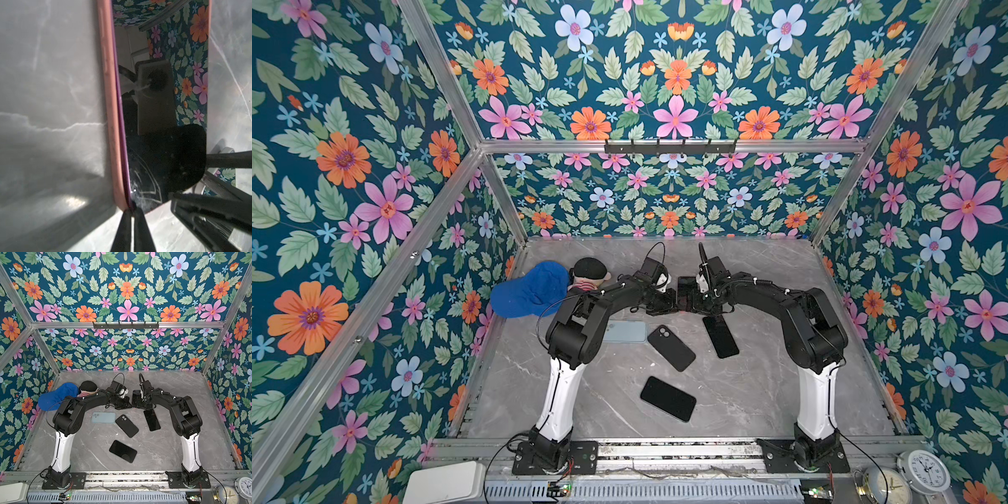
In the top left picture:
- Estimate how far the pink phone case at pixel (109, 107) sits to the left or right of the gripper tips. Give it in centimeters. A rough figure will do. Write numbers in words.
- Left by one centimetre.
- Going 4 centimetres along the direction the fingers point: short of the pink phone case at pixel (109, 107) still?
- Nope.
